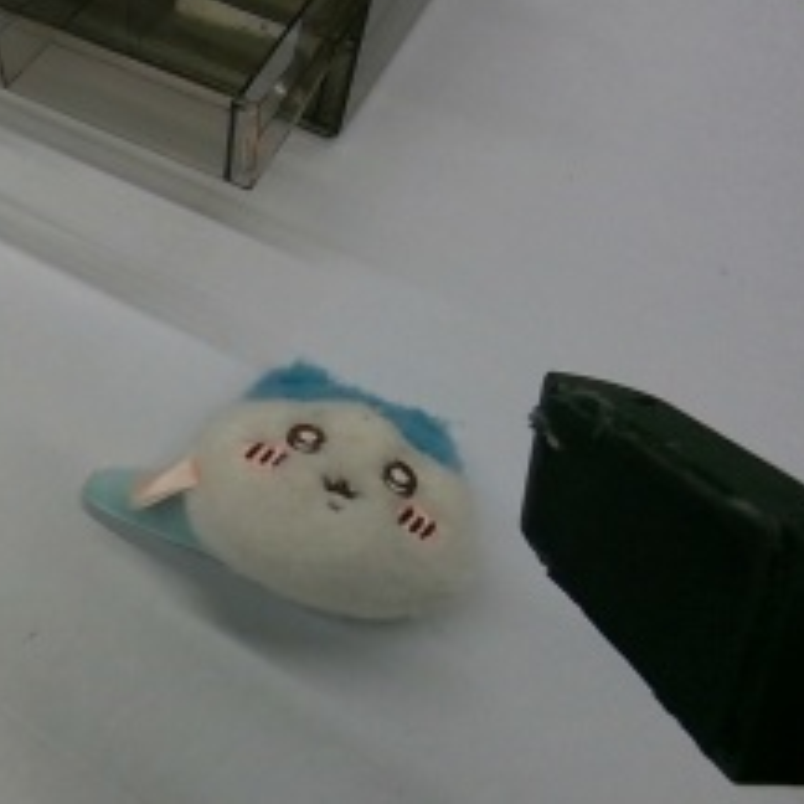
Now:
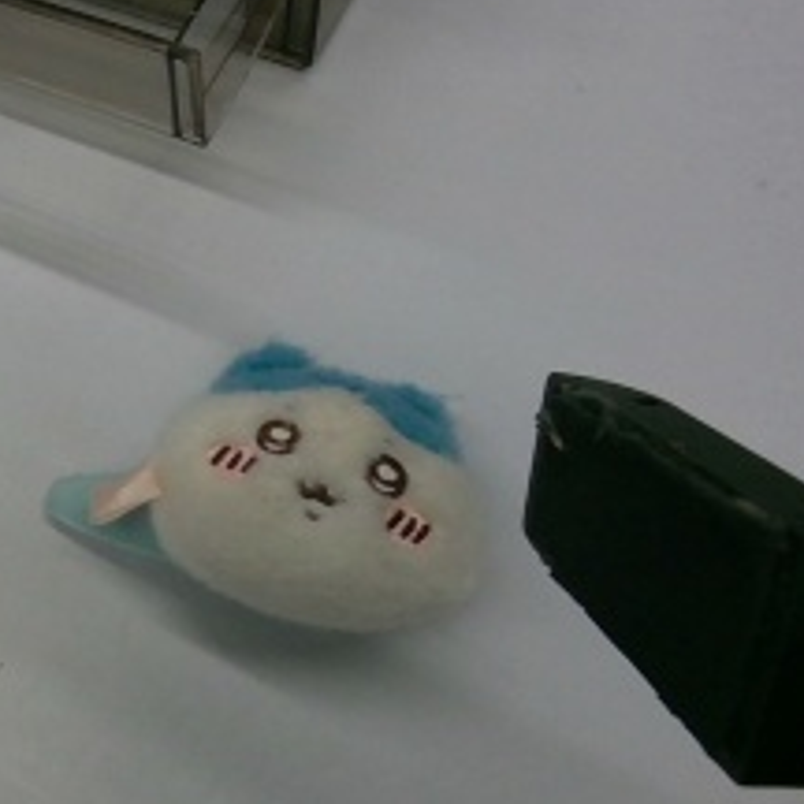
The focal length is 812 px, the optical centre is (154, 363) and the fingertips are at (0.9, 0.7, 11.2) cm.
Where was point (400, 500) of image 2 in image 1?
[410, 500]
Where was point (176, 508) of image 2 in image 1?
[212, 493]
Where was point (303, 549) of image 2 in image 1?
[325, 534]
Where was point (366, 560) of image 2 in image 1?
[380, 547]
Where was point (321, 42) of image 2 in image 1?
[348, 116]
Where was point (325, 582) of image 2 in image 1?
[342, 565]
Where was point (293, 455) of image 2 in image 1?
[318, 454]
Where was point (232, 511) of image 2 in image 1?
[263, 498]
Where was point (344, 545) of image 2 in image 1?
[361, 533]
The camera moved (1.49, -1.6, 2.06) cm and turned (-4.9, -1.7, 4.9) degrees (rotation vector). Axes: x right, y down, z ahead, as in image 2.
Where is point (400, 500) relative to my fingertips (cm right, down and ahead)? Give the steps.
In image 1: (410, 500)
Lens distortion: small
With the camera's turn undone = (410, 500) rotated by (4.9, 1.7, -4.9) degrees = (442, 407)
Shift in y = 407 - 500 = -93 px
Pixels from centre = 407 - 363 = 44 px
Depth = (focal length * move down - pixels from centre * move ahead) / shift = (812 * (-1.6) - 44 * 2.06) / (-93) = (-1299.2 - 90.64) / (-93) = -1389.84 / (-93) = 14.9 cm
Right of the camera = (x - centre x) * depth / focal length = (400 - 154) * 14.9 / 812 = 4.5 cm
Down from the camera = (y - centre y) * depth / focal length = (500 - 363) * 14.9 / 812 = 2.5 cm
Offset = (right, down, depth) - fingertips = (4.5, 2.5, 14.9) - (0.9, 0.7, 11.2) = (3.6, 1.8, 3.7) cm
If I closed now, would that point be between the fingertips? no
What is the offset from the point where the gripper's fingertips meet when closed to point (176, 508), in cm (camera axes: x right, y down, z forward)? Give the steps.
In image 1: (212, 493)
Lens distortion: small
With the camera's turn undone = (212, 493) rotated by (4.9, 1.7, -4.9) degrees = (243, 417)
Shift in y = 417 - 508 = -91 px
Pixels from centre = 417 - 363 = 54 px
Depth = (focal length * move down - pixels from centre * move ahead) / shift = (812 * (-1.6) - 54 * 2.06) / (-91) = (-1299.2 - 111.24) / (-91) = -1410.44 / (-91) = 15.5 cm
Right of the camera = (x - centre x) * depth / focal length = (176 - 154) * 15.5 / 812 = 0.4 cm
Down from the camera = (y - centre y) * depth / focal length = (508 - 363) * 15.5 / 812 = 2.8 cm
Offset = (right, down, depth) - fingertips = (0.4, 2.8, 15.5) - (0.9, 0.7, 11.2) = (-0.5, 2.1, 4.3) cm
If I closed now, would that point be between the fingertips? no
